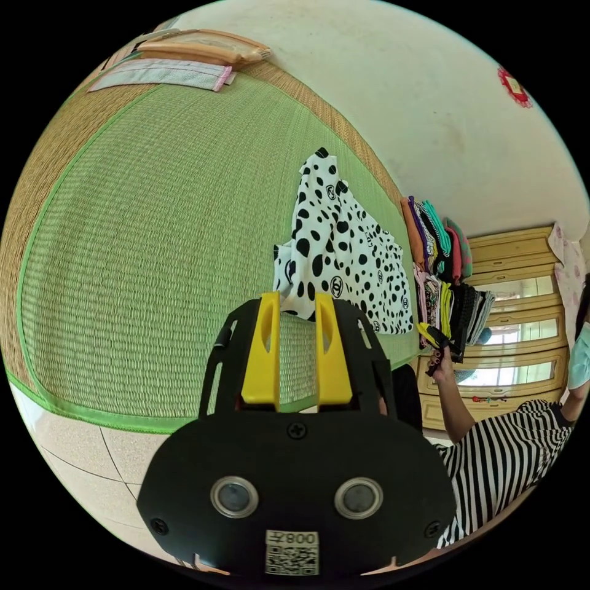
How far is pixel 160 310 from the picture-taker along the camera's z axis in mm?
216

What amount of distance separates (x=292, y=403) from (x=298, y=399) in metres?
0.019

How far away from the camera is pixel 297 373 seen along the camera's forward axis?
36.7cm

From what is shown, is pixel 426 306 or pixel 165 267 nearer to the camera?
pixel 165 267

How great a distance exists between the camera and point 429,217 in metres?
1.148

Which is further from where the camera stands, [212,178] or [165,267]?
[212,178]

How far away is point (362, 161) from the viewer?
816mm

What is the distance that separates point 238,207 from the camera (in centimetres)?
32.2

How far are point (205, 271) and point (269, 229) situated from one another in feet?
0.581

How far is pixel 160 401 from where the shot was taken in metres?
0.189

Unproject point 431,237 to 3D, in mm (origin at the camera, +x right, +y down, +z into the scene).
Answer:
(1150, -532, 1160)

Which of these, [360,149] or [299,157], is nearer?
[299,157]

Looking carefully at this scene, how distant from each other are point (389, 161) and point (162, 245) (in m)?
1.778

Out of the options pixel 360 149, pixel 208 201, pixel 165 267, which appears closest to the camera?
pixel 165 267

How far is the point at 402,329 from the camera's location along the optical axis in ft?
2.516

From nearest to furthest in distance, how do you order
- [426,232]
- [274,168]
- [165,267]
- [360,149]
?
[165,267]
[274,168]
[360,149]
[426,232]

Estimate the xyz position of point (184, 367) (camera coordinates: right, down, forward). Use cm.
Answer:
(-17.6, 10.6, 22.7)

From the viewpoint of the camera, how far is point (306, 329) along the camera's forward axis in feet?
1.308

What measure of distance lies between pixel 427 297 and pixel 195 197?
64.86 inches

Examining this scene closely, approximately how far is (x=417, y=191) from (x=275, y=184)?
186.9cm

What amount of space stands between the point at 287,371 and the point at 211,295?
0.216 meters

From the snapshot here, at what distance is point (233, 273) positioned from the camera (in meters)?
0.305

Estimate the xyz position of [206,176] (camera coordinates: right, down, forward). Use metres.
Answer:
(-0.186, -0.253, 0.274)
